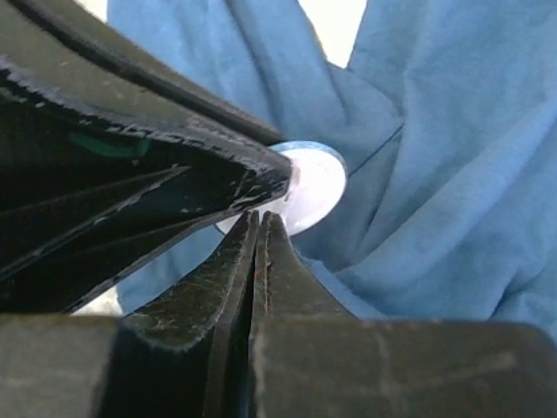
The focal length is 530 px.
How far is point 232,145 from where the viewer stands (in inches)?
4.70

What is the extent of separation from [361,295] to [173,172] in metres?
0.100

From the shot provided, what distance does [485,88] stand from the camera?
211 mm

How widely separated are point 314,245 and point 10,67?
160mm

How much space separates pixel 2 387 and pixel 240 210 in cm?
11.1

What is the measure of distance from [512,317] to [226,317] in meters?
0.155

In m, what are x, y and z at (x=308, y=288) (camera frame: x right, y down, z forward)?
(0.005, 0.014, 0.093)

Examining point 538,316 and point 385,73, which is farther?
point 385,73

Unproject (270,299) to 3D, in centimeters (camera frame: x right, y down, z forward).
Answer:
(-0.1, 1.4, 8.7)

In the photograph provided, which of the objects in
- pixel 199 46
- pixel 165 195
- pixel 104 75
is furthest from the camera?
pixel 199 46

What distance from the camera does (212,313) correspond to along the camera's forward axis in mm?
82

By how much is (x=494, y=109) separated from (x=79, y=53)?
0.167m

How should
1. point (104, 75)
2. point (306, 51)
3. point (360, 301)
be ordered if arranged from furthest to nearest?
point (306, 51) → point (360, 301) → point (104, 75)

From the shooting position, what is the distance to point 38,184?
0.333 ft

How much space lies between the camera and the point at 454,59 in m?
0.210

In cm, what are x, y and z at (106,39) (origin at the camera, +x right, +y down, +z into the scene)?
(-3.4, -3.3, 10.2)

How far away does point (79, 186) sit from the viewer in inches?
4.24

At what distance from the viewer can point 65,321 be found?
0.114 feet

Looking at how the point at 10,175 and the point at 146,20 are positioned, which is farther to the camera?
the point at 146,20

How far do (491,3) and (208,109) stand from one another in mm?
153

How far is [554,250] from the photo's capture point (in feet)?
0.706

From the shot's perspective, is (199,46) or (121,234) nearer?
(121,234)

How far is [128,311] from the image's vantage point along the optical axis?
254 mm
